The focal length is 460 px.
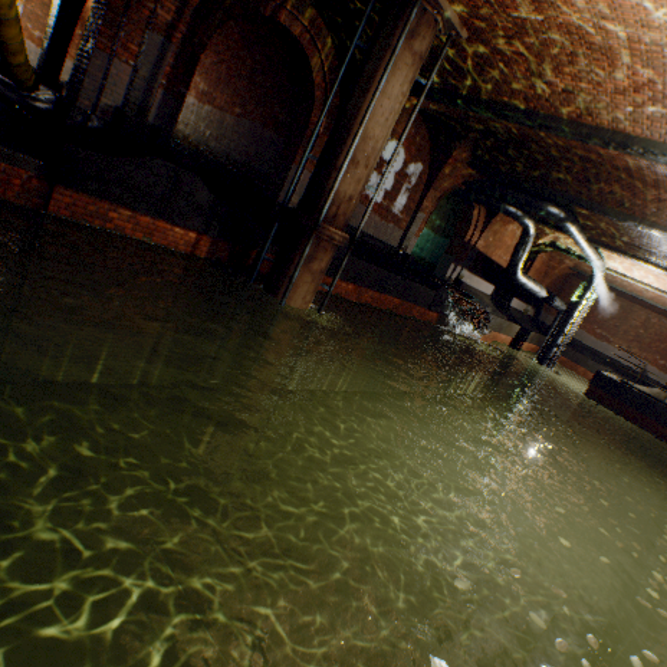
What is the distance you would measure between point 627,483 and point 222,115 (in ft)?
68.4

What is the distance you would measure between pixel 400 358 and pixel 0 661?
522 inches

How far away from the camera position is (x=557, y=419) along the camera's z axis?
2843cm

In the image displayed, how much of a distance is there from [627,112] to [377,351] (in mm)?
9863

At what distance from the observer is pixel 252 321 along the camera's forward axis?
9637 mm

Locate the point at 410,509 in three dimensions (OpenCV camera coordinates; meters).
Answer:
(2.17, 4.89, 12.36)

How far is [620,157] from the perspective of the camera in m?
9.75

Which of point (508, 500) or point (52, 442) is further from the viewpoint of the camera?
point (508, 500)

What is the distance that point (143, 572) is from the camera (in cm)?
714

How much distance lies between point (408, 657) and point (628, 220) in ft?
39.4

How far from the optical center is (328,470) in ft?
39.8

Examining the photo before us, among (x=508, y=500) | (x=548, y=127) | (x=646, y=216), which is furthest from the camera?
(x=508, y=500)

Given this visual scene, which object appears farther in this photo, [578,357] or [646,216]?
[578,357]

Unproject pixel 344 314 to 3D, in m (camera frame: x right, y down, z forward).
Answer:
(0.39, -0.54, 13.58)

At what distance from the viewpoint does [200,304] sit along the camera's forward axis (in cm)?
1034

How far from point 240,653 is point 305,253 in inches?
254

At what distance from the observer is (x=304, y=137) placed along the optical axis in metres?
12.7

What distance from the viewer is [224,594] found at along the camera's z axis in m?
7.40

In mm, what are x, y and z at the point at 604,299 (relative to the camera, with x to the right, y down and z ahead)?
(18527, -2275, 29615)

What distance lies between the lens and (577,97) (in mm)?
8053

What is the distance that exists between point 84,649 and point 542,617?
349 inches

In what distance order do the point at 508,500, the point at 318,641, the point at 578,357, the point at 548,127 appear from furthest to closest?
1. the point at 578,357
2. the point at 508,500
3. the point at 548,127
4. the point at 318,641

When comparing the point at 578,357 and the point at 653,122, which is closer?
the point at 653,122
